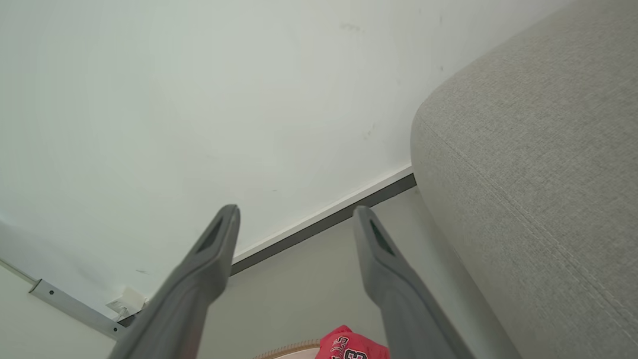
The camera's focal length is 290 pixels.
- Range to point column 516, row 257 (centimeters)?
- 23.7 cm
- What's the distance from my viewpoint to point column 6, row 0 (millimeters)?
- 494 mm
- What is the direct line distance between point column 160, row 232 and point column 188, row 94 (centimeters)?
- 43.2 cm
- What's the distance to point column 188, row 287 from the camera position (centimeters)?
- 7.2 cm
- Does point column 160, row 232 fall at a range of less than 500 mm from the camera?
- No
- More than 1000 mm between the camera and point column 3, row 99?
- No
